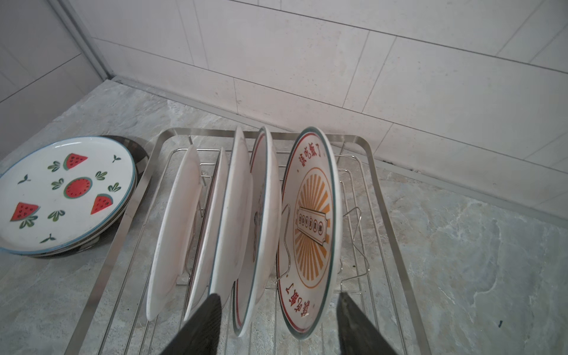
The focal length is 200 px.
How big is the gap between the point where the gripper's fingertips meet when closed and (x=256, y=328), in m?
0.22

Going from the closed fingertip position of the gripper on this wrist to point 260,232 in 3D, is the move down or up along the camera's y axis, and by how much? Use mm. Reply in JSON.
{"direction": "up", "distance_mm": 25}

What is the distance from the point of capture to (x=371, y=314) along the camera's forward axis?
11.25 inches

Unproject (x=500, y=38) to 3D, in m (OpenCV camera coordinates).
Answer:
(0.278, -0.175, 0.245)

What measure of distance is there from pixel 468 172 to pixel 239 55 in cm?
49.7

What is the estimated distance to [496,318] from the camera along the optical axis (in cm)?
28.6

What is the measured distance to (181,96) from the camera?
516mm

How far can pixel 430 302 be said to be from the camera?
0.29 metres

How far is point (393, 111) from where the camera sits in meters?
0.36

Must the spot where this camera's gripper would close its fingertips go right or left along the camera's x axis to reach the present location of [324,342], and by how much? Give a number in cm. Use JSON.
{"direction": "right", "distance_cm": 7.1}

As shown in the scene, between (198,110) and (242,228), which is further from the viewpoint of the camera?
(198,110)

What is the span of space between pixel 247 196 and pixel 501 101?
39.5 centimetres

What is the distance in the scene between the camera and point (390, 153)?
0.42 metres

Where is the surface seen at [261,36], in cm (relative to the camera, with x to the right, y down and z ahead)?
(-2.1, -25.2, 34.7)

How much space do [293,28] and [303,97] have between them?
0.368ft

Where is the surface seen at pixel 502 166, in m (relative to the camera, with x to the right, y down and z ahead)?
(0.411, -0.042, 0.358)

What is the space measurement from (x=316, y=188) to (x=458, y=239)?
30.9cm

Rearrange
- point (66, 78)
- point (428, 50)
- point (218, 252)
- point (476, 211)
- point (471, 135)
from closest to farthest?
point (218, 252) < point (428, 50) < point (471, 135) < point (476, 211) < point (66, 78)

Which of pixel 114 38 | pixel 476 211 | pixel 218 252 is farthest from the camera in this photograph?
pixel 114 38

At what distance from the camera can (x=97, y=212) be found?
31.6cm

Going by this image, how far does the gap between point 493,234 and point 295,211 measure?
366 mm

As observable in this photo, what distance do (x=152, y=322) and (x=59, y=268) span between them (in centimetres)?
17.6

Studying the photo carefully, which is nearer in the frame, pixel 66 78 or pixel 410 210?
pixel 410 210

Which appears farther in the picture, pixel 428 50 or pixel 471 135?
pixel 471 135

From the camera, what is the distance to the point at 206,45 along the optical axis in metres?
0.40

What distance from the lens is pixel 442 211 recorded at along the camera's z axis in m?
0.37

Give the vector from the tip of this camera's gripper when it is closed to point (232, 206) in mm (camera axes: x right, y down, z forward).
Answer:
(-27, -40, 44)
